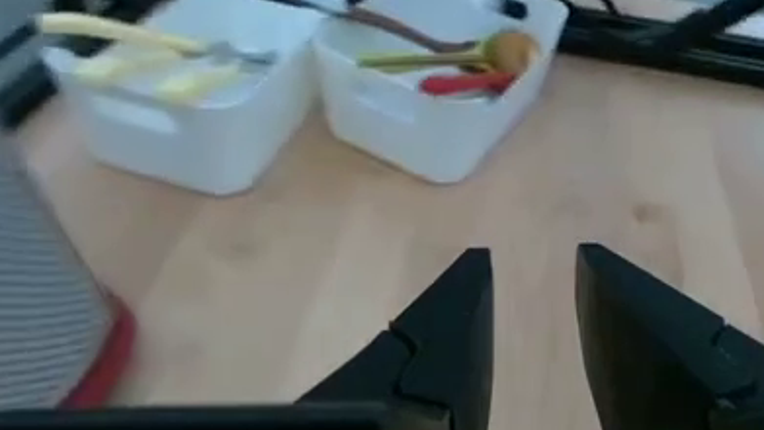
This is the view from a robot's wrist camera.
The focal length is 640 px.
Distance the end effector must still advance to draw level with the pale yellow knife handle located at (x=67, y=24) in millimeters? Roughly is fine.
330 mm
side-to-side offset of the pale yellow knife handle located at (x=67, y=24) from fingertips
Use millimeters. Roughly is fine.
Left by 282 mm
